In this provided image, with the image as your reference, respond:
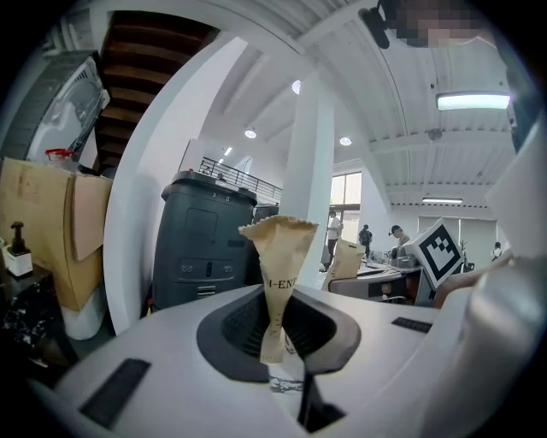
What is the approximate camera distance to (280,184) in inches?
268.80

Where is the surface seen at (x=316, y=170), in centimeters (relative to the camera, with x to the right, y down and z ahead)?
(23.6, -27.0, 66.4)

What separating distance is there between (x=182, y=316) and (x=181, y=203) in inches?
25.99

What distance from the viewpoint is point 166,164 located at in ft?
2.50

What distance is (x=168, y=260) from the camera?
517 millimetres

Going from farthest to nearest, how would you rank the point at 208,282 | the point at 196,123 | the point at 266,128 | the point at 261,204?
the point at 266,128
the point at 196,123
the point at 261,204
the point at 208,282

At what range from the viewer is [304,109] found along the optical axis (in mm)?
803

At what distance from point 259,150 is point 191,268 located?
6.33m

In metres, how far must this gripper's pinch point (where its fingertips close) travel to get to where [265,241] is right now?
0.05

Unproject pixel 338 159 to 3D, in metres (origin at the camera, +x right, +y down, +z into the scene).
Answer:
(3.045, -2.818, 5.342)

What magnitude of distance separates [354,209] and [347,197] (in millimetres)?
717

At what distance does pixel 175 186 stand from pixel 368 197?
630.9cm

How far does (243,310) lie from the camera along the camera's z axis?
6.7 cm

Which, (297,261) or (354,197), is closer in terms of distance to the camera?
(297,261)

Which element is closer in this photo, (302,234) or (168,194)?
(302,234)

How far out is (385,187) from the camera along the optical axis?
9.521 ft

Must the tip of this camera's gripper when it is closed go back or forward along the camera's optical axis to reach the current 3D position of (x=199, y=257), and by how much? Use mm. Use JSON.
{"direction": "forward", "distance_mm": 494}

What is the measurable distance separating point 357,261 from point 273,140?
6.45 metres

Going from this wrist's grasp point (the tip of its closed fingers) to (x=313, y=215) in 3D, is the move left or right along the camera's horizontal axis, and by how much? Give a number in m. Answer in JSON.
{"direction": "right", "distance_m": 0.198}

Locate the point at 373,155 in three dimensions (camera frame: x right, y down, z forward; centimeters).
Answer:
(178.6, -116.2, 184.4)

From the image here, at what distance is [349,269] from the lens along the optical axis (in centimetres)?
17.9

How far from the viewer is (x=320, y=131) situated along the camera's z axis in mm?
695

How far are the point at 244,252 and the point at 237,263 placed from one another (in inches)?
3.36

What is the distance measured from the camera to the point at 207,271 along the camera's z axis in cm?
63.0

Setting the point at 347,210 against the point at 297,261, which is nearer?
the point at 297,261

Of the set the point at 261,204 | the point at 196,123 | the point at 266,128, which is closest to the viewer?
the point at 261,204

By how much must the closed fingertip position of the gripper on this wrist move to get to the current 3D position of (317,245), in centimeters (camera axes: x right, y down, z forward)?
(23.8, 8.8, 58.5)
